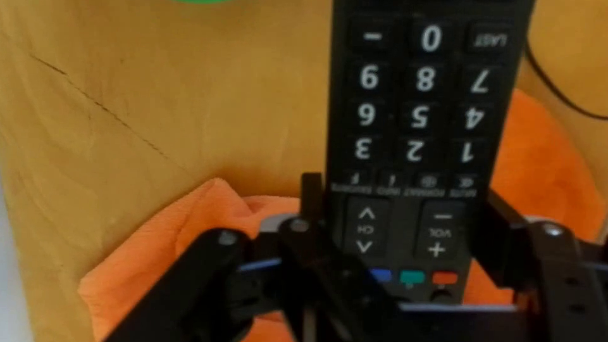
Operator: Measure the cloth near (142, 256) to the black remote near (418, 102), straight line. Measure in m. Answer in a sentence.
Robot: Taking depth into account, the cloth near (142, 256) and the black remote near (418, 102) are 0.309 m apart.
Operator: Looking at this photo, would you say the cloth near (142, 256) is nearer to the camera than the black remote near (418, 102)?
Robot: No.
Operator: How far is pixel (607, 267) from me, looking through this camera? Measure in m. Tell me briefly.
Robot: Pixel (607, 267) appears at a camera distance of 0.115 m.
